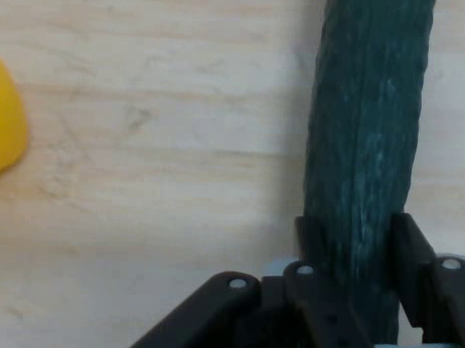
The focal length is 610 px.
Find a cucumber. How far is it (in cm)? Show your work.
Position in the image: (371, 56)
Endpoints: (309, 130), (416, 142)
Span in the image = sqrt((416 - 309)**2 + (142 - 130)**2) = 108 px
Real span ~ 3.5 cm
Depth = focal length * real span / span in the image = 610 * 3.5 / 108 = 19.8 cm
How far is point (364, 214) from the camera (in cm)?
18.7
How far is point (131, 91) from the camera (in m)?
0.258
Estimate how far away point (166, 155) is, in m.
0.250
